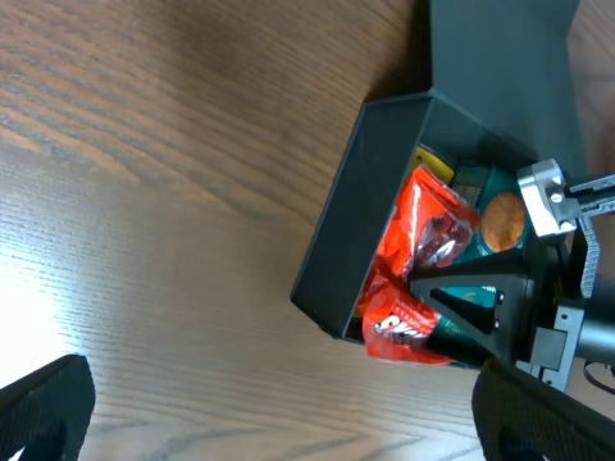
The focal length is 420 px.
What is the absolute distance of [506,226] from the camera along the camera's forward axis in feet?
1.29

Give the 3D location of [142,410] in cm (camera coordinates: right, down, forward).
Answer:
(-13.2, 14.4, 32.2)

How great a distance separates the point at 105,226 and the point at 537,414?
28.2 centimetres

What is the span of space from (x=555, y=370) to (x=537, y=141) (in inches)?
7.23

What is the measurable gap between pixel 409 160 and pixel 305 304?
0.458 ft

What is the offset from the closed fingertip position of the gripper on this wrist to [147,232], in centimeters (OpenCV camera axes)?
(-11.0, -3.2, 20.5)

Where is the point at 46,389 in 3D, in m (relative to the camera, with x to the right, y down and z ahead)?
(-0.049, 0.030, 0.075)

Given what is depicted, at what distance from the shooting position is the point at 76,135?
26.8 cm

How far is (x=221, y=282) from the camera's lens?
0.33 meters

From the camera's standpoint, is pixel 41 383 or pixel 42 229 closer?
pixel 41 383

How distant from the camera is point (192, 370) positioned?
1.098 ft

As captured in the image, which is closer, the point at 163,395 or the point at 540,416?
the point at 540,416

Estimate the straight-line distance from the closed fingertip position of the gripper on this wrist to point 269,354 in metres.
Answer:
0.28

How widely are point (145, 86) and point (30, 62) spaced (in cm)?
7.0

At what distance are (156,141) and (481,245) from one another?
28.9 centimetres

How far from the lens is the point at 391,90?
0.37 meters

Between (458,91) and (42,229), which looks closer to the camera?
(42,229)

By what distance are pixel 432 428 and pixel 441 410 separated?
0.074ft

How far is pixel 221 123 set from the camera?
309 millimetres

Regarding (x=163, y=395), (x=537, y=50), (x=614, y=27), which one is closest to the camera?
(x=163, y=395)

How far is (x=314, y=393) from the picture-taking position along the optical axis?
1.291 feet

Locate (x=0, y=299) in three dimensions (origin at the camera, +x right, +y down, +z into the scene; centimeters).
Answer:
(-20.7, 4.6, 26.4)

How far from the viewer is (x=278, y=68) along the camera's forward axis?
321mm

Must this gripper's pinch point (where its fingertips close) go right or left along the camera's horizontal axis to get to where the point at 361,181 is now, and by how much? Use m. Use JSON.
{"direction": "right", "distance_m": 0.049}

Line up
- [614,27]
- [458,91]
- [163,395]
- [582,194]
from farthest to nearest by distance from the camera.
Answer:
[614,27] > [163,395] > [458,91] > [582,194]

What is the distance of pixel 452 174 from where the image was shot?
1.333ft

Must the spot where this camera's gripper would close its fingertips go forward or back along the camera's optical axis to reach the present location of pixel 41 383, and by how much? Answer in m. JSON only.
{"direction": "back", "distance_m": 0.021}
